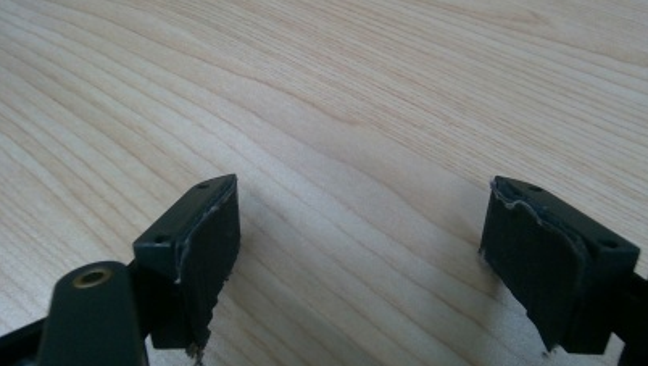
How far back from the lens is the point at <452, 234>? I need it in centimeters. I'd estimate 10.6 centimeters.
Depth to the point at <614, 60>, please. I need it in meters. The camera is 0.139 meters from the point at <614, 60>.
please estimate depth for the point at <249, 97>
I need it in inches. It's roughly 5.2 inches from the lens.
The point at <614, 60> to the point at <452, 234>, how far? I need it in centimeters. About 10.7 centimeters.
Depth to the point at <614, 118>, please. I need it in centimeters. The camera is 12.6 centimeters from the point at <614, 118>.
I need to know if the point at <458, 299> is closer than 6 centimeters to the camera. No.
